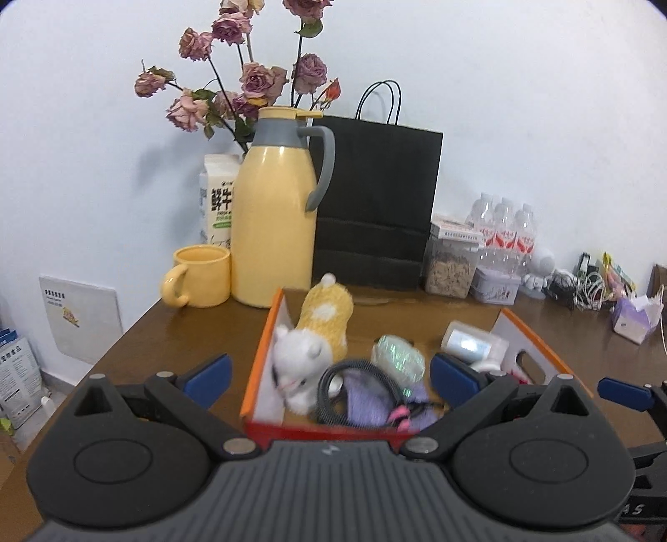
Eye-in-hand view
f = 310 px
The spot at pixel <460, 314> vs the spot at pixel <112, 107>, which is nearer the lens?

The spot at pixel <460, 314>

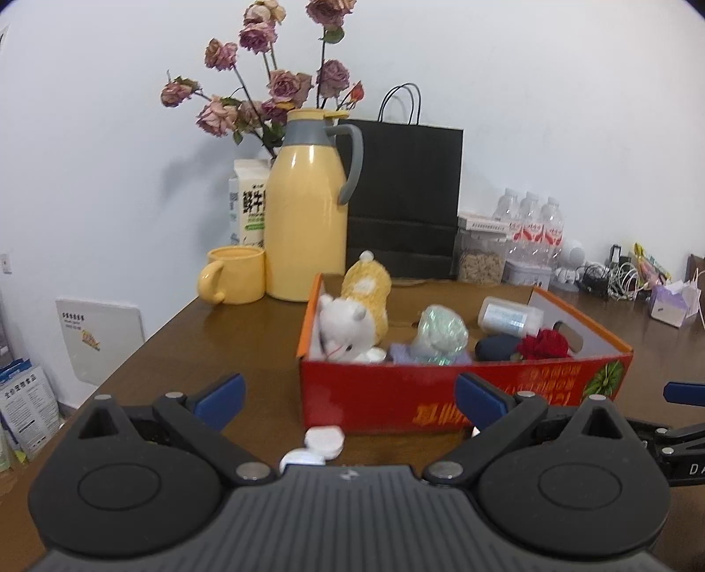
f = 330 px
The spot at pixel <265, 253> vs the spot at pixel <416, 290>, which is nearer the lens?

The spot at pixel <416, 290>

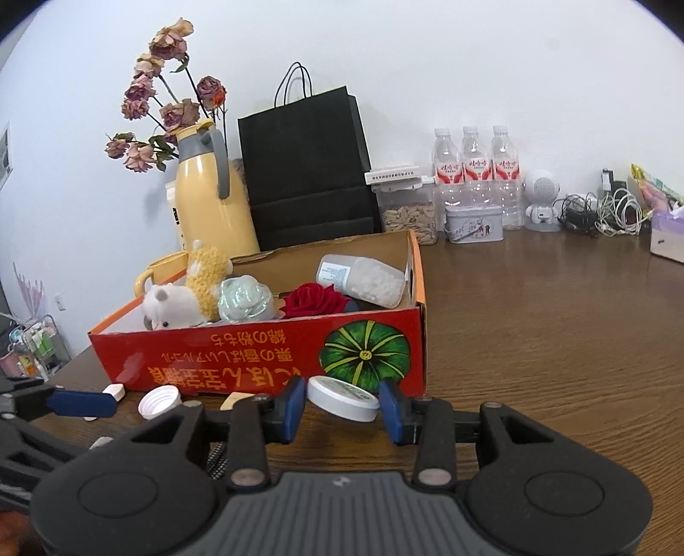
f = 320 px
The spot at pixel <215, 370> vs the spot at pixel <212, 266>, which is nearer the lens?

The spot at pixel <215, 370>

